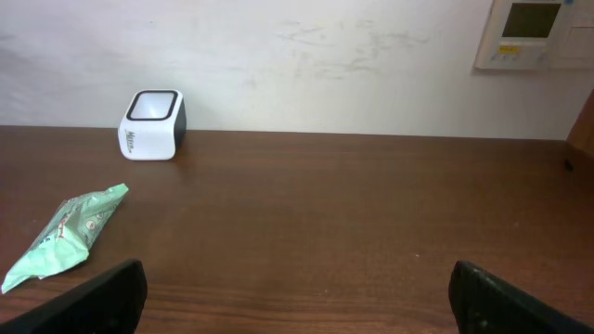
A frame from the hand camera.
Less than 30 cm from the camera: is that where the point at (132, 108) is? (Y/N) N
What's the range from the camera to the point at (270, 262), in cm? Reply in plain English. I'd say 32.2 cm.
I need to know which of the point at (189, 215) and the point at (96, 263) is farther from the camera. Reply in plain English. My answer is the point at (189, 215).
Which of the point at (186, 224) or the point at (199, 113) is the shorter distance from the camera? Reply in plain English. The point at (186, 224) is closer.
Estimate depth: the point at (160, 238). (in cm) Reply in plain English. Looks like 34.7 cm.
How much is the distance from the point at (270, 262) to the point at (189, 215), in cm? Reply in plain English. Around 13.2 cm.
